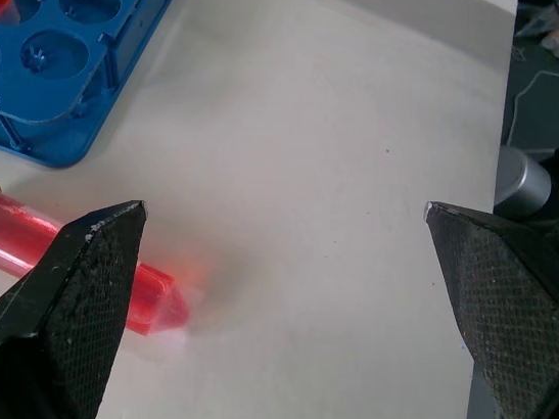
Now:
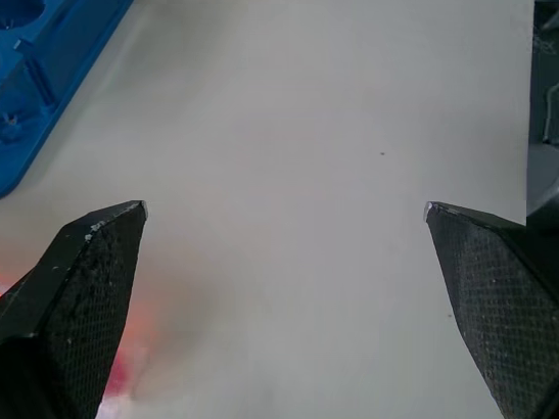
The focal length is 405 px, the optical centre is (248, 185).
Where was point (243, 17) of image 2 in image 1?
[271, 20]
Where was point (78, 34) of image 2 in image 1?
[138, 27]
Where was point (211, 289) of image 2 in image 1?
[248, 250]
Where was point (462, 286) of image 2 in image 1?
on the gripper
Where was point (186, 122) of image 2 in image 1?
[225, 110]
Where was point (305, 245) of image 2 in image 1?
[322, 218]
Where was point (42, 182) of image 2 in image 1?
[105, 154]
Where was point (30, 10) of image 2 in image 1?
[103, 5]
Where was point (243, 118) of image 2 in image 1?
[272, 109]
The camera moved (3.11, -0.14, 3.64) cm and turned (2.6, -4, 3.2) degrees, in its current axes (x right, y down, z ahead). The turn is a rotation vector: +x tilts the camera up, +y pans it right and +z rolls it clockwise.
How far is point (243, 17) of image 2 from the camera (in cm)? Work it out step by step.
Same point in image 1: (271, 20)
Lens distortion: small
With the camera's turn undone = (271, 20) rotated by (-2.6, 4, -3.2) degrees = (290, 38)
Shift in x = 290 − 243 = 47 px
Pixels from centre = 290 − 248 = 42 px
Depth = (focal length × move right − pixels from centre × move ahead) ÷ shift = (405 × 3.11 − 42 × 3.64) ÷ 47 = (1259.55 − 152.88) ÷ 47 = 1106.67 ÷ 47 = 23.5 cm
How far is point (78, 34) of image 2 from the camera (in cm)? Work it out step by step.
Same point in image 1: (138, 27)
Lens distortion: small
With the camera's turn undone = (138, 27) rotated by (-2.6, 4, -3.2) degrees = (162, 56)
Shift in x = 162 − 78 = 84 px
Pixels from centre = 162 − 248 = -86 px
Depth = (focal length × move right − pixels from centre × move ahead) ÷ shift = (405 × 3.11 − (-86) × 3.64) ÷ 84 = (1259.55 − (-313.04)) ÷ 84 = 1572.59 ÷ 84 = 18.7 cm
